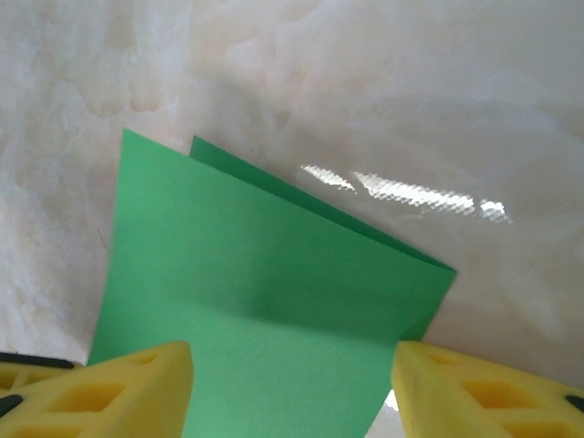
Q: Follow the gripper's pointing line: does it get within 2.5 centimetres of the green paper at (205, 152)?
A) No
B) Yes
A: A)
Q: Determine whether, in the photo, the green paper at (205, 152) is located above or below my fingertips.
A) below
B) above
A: B)
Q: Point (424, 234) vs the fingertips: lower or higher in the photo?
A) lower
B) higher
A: B)
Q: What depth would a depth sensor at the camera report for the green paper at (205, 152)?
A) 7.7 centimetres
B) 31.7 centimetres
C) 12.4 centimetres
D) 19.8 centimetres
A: C)
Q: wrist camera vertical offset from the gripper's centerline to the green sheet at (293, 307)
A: 0.3 centimetres up.
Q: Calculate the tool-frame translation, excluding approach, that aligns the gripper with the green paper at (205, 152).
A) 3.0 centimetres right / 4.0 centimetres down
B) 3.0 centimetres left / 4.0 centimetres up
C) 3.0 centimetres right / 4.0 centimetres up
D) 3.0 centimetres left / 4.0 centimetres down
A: B)
